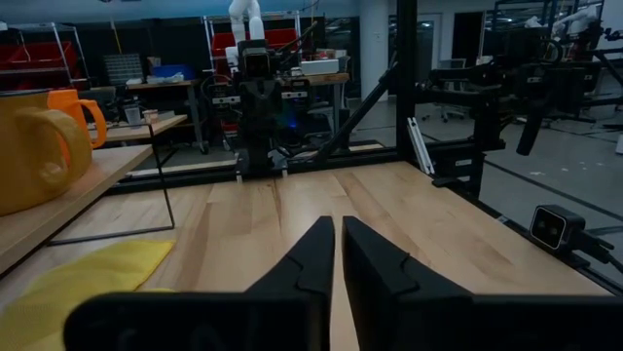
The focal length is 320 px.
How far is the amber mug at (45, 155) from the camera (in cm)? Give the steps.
Real size ~ 9.7 cm
Opposite edges: (45, 94), (45, 201)
Size in the image = 201 - 94 = 107 px
Distance from the camera = focal length * real size / size in the image = 320 * 9.7 / 107 = 29.0 cm
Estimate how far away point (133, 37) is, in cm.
436.5
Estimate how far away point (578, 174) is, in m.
2.820
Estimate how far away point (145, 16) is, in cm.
433.2
